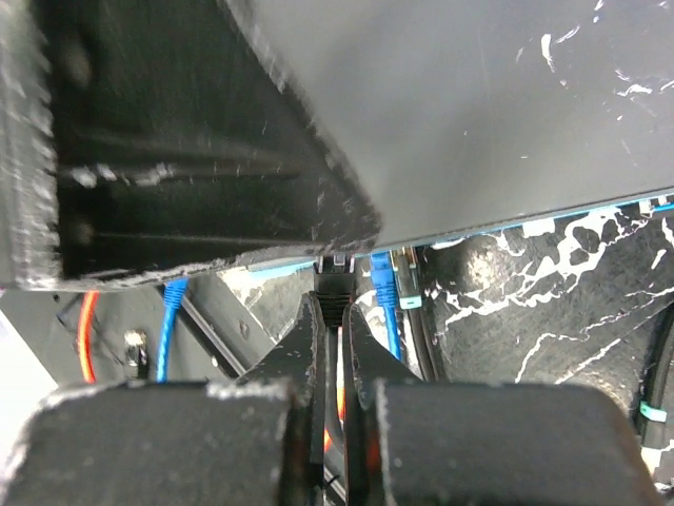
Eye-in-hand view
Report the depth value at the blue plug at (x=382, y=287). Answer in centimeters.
The distance between the lens and the blue plug at (x=382, y=287) is 23.0 centimeters.
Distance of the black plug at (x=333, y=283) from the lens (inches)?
Along the camera's viewing axis, the black plug at (x=333, y=283) is 5.3 inches out.
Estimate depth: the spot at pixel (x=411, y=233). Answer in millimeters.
The distance between the lens and the spot at pixel (x=411, y=233) is 201 millimeters.
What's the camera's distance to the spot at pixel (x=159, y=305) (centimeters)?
The range from the camera to the spot at pixel (x=159, y=305) is 29.0 centimeters.
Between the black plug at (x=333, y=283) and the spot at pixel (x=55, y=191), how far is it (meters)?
Between the spot at pixel (x=55, y=191) and the black plug at (x=333, y=283), the distance is 0.081 meters.
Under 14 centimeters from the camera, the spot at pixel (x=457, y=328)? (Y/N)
N
